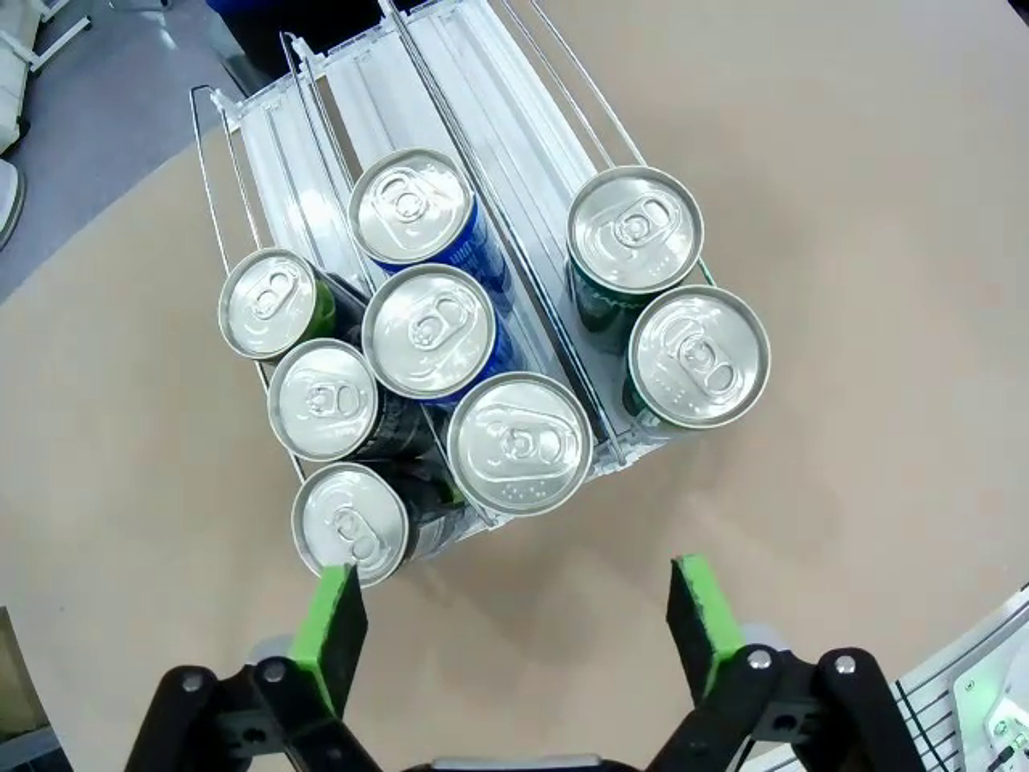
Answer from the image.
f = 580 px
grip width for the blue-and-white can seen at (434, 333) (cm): 5.1
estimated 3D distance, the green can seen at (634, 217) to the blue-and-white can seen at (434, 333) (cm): 8.6
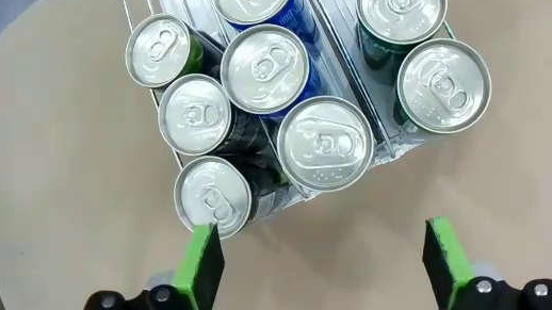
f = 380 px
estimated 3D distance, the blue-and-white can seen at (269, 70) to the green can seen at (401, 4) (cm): 8.3
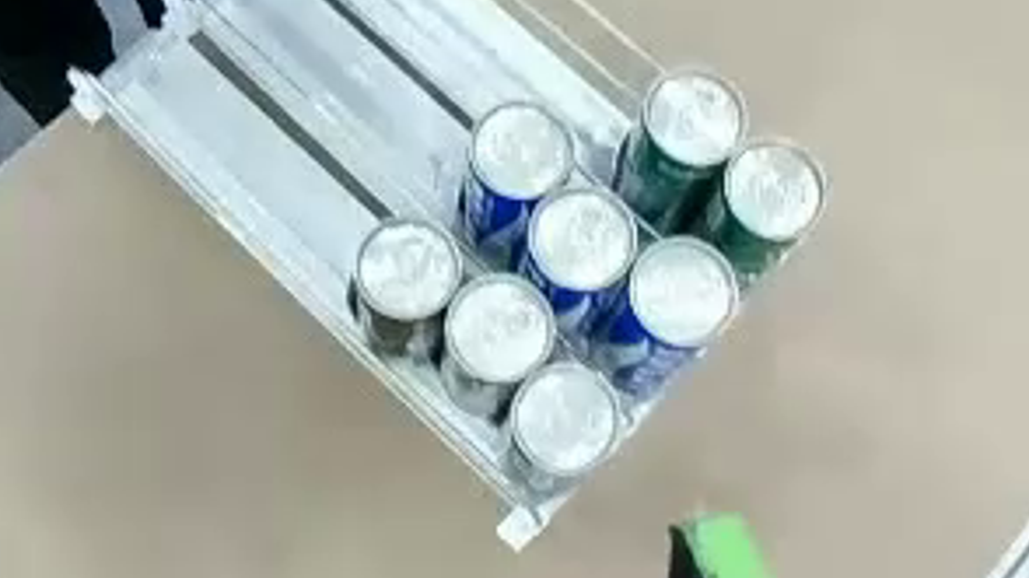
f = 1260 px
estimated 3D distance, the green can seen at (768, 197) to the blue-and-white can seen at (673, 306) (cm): 7.3
